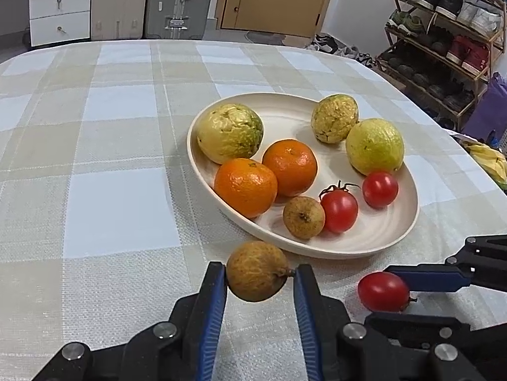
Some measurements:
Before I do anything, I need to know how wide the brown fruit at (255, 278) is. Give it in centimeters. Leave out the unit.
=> 2.5
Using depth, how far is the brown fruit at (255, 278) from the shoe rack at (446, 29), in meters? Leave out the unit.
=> 1.765
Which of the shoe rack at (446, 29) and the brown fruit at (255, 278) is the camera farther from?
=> shoe rack
